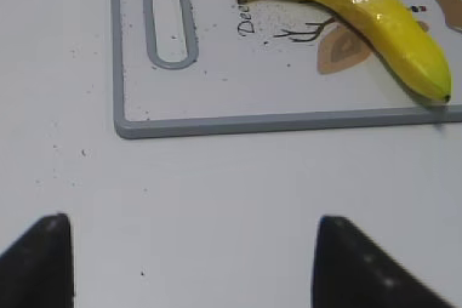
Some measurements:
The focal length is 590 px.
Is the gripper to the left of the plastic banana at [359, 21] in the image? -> Yes.
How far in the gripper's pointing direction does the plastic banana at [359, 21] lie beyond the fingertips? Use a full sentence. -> The plastic banana at [359, 21] lies ahead of the gripper tips, along the gripper axis, by 362 millimeters.
